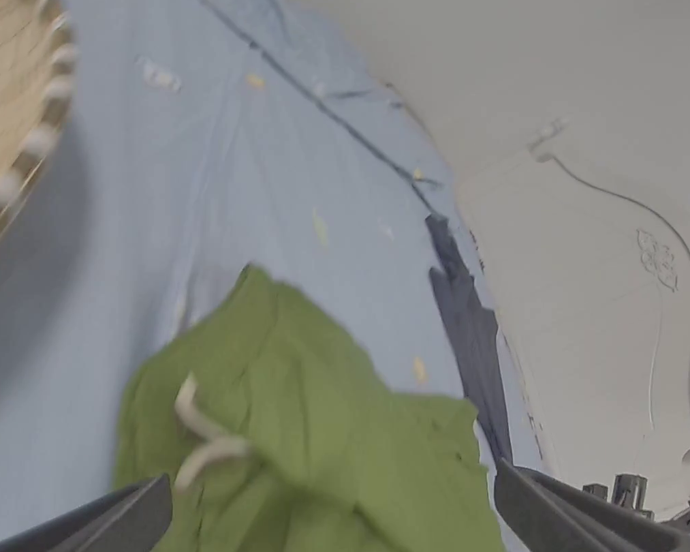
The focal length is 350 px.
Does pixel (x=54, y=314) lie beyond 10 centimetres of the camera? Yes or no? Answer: Yes.
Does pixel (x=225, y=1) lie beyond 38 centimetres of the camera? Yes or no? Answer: Yes.
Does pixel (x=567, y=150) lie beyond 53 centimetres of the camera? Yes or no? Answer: Yes.
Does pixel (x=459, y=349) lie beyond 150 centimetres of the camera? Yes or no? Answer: No.
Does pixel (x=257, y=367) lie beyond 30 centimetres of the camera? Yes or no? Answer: No.
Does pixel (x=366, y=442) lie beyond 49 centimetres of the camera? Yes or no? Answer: No.
